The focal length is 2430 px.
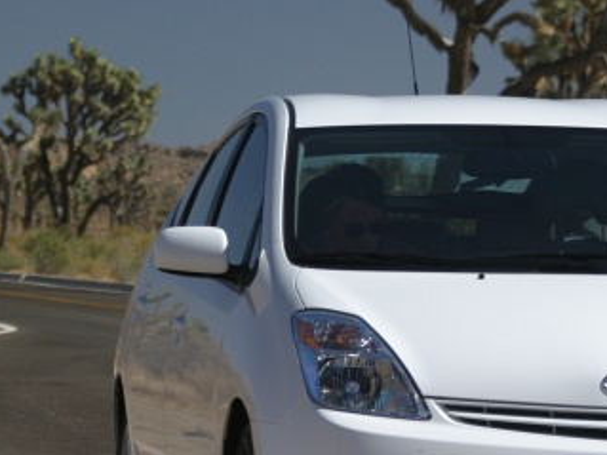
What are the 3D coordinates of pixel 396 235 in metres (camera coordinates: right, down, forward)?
(0.30, 0.02, 7.81)

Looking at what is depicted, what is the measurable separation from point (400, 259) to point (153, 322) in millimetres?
1669

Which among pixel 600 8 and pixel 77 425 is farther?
pixel 600 8

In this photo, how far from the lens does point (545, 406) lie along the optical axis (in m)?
6.80

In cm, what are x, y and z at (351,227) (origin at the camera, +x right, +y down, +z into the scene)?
(15, 0, 776)

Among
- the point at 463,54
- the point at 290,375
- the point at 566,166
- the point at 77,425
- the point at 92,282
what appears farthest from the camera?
the point at 92,282

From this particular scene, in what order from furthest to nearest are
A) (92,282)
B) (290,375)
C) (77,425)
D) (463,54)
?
(92,282) → (463,54) → (77,425) → (290,375)

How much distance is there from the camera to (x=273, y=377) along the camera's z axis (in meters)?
7.09

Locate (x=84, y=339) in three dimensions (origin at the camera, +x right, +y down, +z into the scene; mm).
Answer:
(-2738, 1404, 30461)

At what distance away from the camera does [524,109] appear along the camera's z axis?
8.47 meters

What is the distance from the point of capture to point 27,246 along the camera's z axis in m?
70.4

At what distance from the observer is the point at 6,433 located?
56.0ft

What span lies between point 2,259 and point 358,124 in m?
66.3

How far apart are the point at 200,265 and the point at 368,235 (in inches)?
21.5

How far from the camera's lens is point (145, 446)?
8.90m

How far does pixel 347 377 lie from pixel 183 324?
146cm

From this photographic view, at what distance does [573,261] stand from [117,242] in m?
65.4

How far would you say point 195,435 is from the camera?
26.2ft

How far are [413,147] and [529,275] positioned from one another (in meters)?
1.12

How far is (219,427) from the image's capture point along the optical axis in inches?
298

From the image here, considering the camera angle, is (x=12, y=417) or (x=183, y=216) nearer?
(x=183, y=216)

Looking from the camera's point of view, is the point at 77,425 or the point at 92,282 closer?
the point at 77,425

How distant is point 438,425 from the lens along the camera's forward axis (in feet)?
22.3
